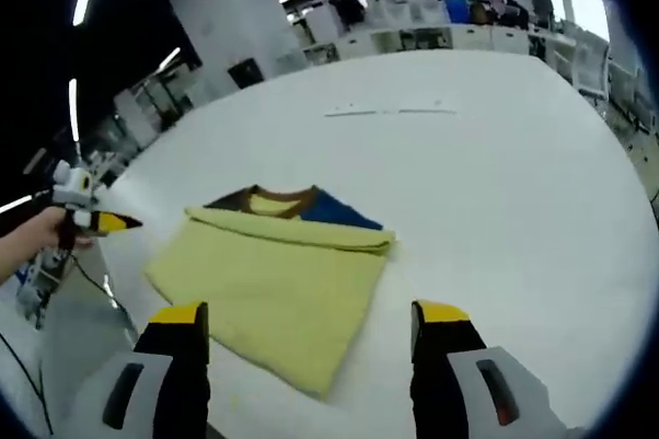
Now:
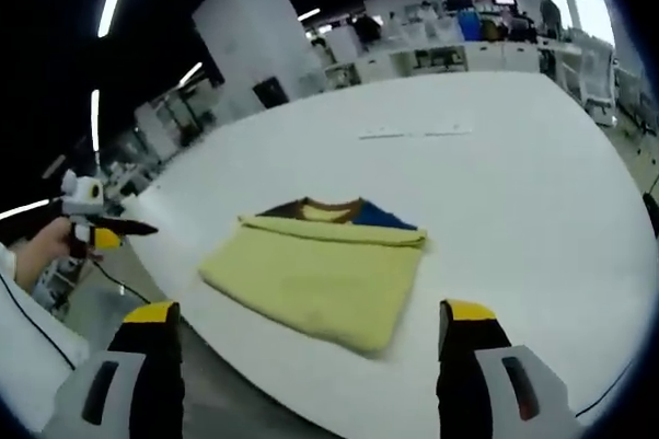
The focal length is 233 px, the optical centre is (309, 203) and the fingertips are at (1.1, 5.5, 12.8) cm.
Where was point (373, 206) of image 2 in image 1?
[329, 196]
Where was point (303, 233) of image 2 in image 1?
[249, 230]
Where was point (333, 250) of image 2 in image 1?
[281, 252]
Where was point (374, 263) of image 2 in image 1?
[324, 272]
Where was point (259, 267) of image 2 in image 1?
[199, 270]
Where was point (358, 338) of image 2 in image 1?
[298, 369]
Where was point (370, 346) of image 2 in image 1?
[312, 380]
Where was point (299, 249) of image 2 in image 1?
[245, 249]
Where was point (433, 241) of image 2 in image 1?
[400, 245]
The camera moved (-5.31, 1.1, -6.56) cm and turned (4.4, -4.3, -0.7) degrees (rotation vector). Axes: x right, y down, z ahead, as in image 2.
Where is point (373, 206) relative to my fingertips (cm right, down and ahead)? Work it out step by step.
Match in image 1: (329, 196)
Lens distortion: too large to triangulate
Depth by eye ≈ 36.6 cm
Right of the camera ≈ 10.4 cm
Down from the camera ≈ 0.5 cm
From the fingertips = (right, down, depth) - fingertips = (10.4, 0.5, 36.6) - (1.1, 5.5, 12.8) = (9.3, -5.0, 23.8) cm
If I closed now, would that point be between the fingertips? no
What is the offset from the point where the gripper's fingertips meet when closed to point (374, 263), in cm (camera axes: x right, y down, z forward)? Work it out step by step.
Match in image 1: (324, 272)
Lens distortion: too large to triangulate
Depth by eye ≈ 28.7 cm
Right of the camera ≈ 8.5 cm
Down from the camera ≈ 7.8 cm
From the fingertips = (right, down, depth) - fingertips = (8.5, 7.8, 28.7) - (1.1, 5.5, 12.8) = (7.4, 2.3, 15.9) cm
If I closed now, would that point be between the fingertips? no
